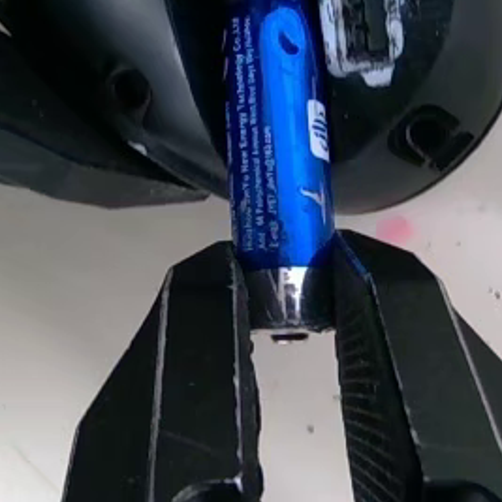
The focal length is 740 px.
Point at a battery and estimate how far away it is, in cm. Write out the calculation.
Pixel: (279, 158)
Endpoints: (229, 159), (328, 152)
Span in pixels = sqrt((328 - 229)^2 + (159 - 152)^2) = 99 px
Real span ≈ 1.3 cm
Depth = focal length * real span / span in pixels = 740 * 1.3 / 99 = 9.7 cm
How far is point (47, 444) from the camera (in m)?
0.154
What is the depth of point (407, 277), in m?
0.082
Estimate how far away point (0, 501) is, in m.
0.163
